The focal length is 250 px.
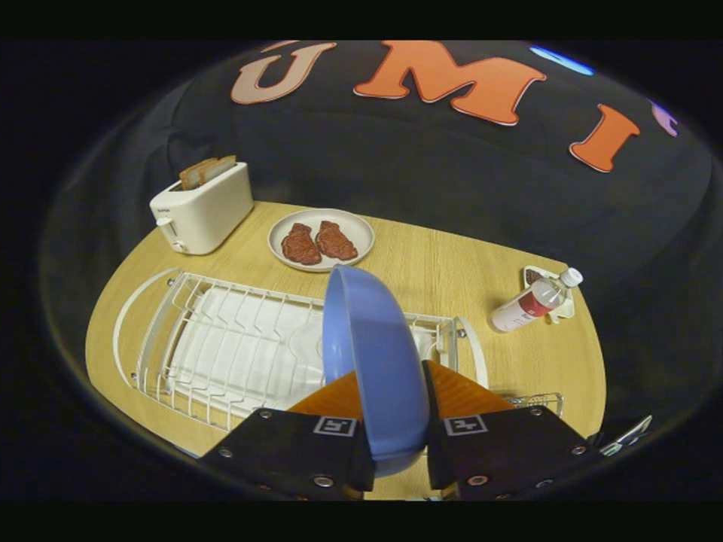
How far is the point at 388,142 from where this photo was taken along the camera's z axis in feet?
1.340

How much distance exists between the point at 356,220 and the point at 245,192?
9.44 inches

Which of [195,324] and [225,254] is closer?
[195,324]

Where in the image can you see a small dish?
[541,277]

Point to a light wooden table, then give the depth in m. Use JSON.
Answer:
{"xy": [425, 271], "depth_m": 0.440}

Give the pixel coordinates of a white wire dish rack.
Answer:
[229,353]

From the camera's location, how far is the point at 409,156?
0.427 m

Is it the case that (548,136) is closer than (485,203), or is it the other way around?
(548,136)

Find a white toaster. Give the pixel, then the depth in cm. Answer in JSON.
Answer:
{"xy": [202, 207], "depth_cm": 32.2}

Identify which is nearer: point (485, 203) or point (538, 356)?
point (538, 356)

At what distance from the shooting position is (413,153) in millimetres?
419

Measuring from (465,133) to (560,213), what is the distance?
1.100ft

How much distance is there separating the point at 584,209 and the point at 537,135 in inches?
10.68

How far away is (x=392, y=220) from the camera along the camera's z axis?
54.9 cm

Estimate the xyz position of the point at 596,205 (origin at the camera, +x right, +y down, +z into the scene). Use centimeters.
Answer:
(58.2, -20.5, 38.4)

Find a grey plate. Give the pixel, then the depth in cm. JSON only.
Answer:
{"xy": [321, 239], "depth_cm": 42.9}

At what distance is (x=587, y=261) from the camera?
53.4 cm

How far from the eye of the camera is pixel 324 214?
48.0 cm

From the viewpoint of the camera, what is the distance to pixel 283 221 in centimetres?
44.3

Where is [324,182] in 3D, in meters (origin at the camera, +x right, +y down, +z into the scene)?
(-0.084, -0.219, 0.501)

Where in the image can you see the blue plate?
[375,361]

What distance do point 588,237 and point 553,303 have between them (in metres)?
0.453

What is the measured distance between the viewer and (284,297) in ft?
0.963
